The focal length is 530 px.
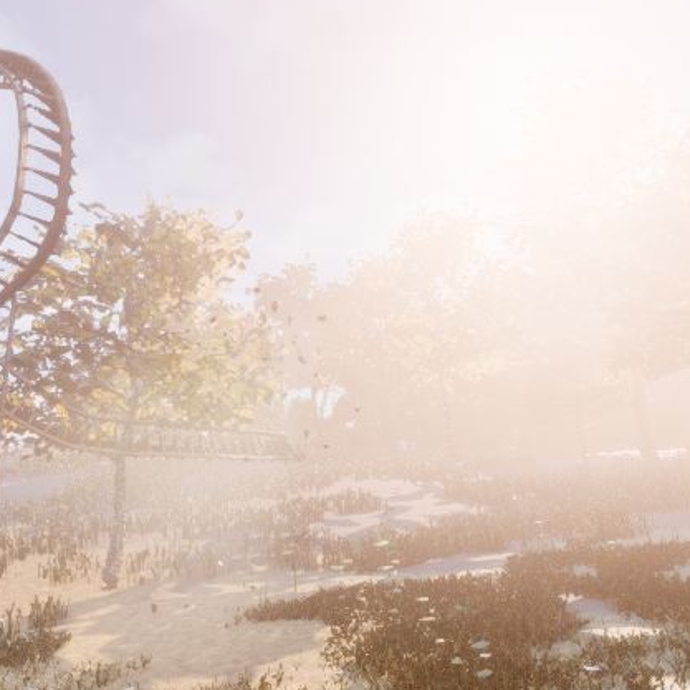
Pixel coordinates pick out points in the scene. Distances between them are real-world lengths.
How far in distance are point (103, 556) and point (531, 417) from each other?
143 ft

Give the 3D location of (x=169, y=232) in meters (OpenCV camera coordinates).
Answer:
(-9.89, -6.43, 29.23)

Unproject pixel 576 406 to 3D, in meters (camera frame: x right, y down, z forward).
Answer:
(23.47, 5.96, 54.79)

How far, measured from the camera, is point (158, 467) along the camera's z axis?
63585 mm

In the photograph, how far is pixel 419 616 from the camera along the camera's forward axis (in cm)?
1408

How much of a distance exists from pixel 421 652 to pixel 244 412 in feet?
79.2

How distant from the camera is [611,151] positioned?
51.8 meters

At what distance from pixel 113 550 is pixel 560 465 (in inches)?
1832

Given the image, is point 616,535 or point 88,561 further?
point 88,561

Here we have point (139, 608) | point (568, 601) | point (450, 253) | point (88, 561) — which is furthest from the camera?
point (450, 253)

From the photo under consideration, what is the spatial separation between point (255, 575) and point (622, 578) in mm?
17704

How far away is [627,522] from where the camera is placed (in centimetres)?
2844

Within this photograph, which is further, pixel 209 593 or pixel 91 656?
pixel 209 593

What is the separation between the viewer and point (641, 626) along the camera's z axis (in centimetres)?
1213

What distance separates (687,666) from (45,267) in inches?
1091

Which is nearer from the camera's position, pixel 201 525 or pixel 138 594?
pixel 138 594

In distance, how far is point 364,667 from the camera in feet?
36.6

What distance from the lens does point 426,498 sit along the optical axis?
139ft

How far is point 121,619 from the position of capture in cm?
2111

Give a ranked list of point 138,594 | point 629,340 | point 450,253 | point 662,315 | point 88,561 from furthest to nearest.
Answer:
point 450,253, point 629,340, point 662,315, point 88,561, point 138,594

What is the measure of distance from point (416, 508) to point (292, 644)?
85.1 feet

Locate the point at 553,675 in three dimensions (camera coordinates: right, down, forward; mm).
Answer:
(3492, 5498, 9454)

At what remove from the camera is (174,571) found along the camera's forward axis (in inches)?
1136
